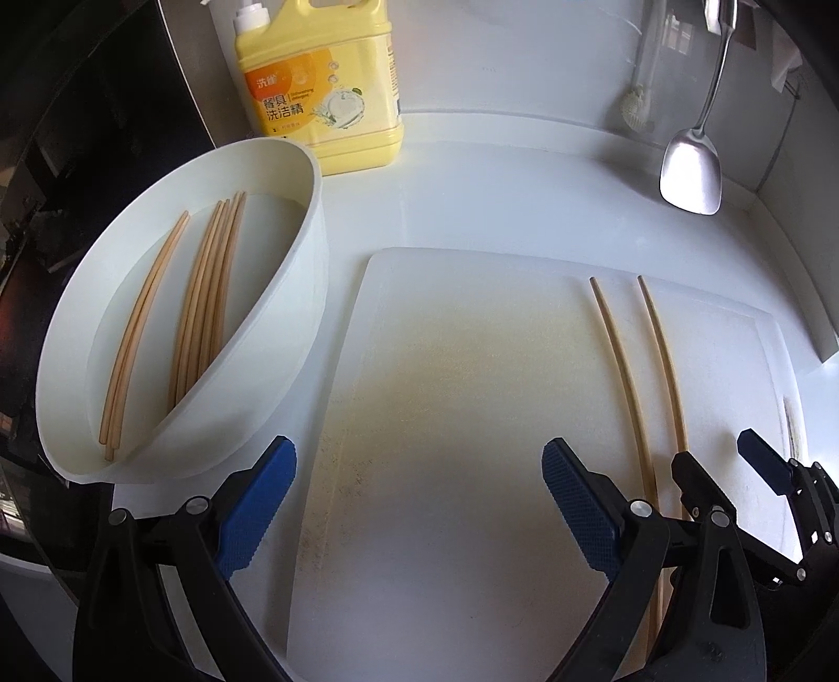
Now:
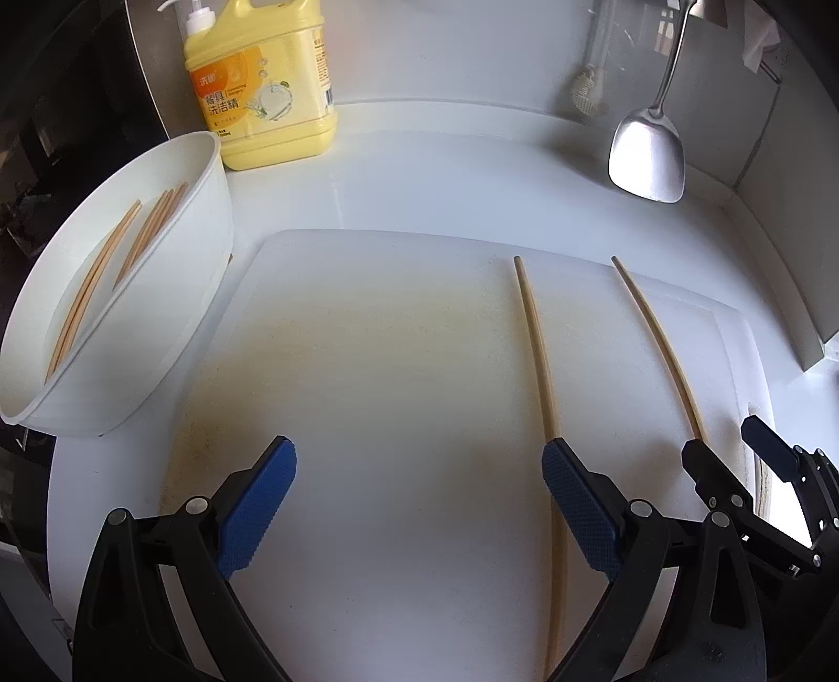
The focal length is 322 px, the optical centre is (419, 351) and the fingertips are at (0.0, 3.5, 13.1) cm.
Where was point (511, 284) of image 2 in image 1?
[590, 304]
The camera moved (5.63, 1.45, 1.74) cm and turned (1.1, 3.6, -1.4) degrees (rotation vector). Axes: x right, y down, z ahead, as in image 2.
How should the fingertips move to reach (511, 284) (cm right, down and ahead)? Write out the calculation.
Same point in image 1: (590, 304)
Lens distortion: too large to triangulate
Depth by eye ≈ 17.2 cm
Right of the camera ≈ 5.1 cm
Down from the camera ≈ -3.7 cm
Offset = (right, down, depth) - fingertips = (5.1, -3.7, 17.2) - (0.0, 3.5, 13.1) = (5.1, -7.2, 4.1) cm
Would closing now pinch that exact spot? no
